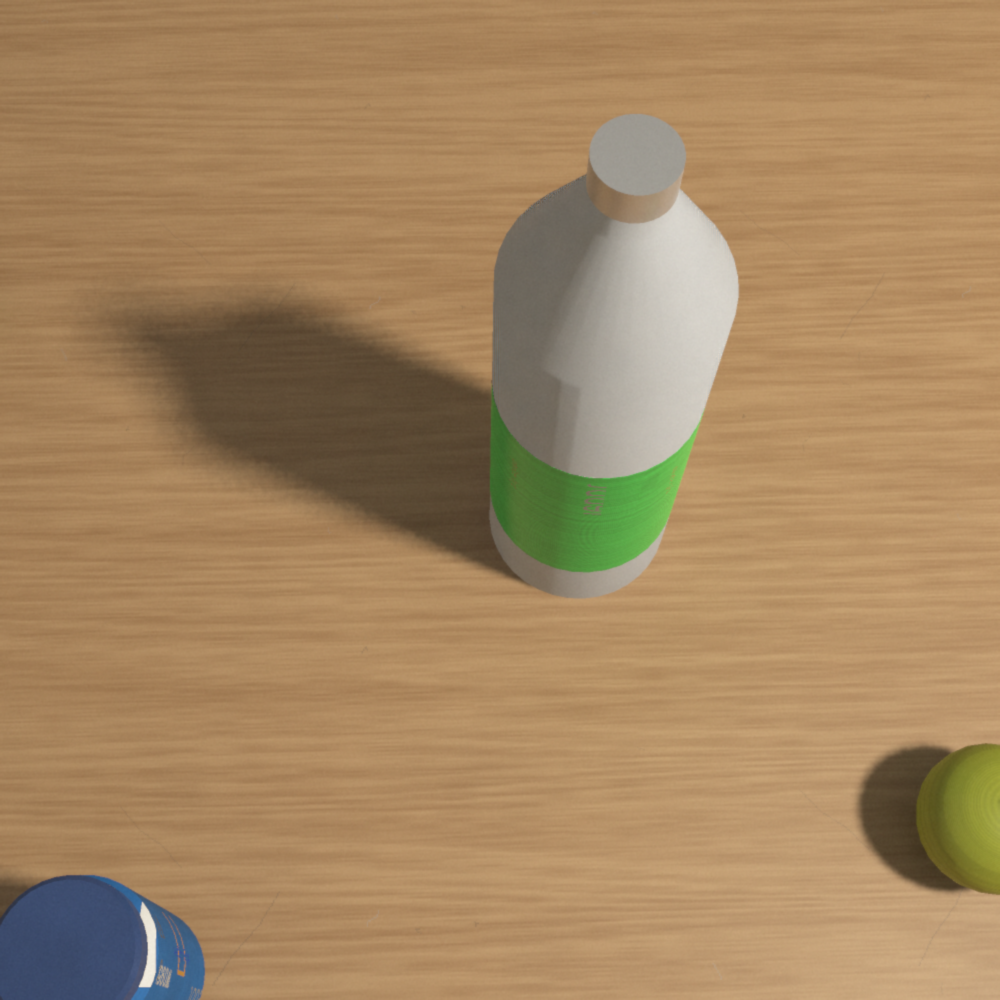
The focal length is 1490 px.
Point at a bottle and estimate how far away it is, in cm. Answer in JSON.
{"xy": [603, 362], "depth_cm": 51.0}
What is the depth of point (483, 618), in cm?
73.0
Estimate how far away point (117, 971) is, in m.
0.54
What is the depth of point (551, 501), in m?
0.62
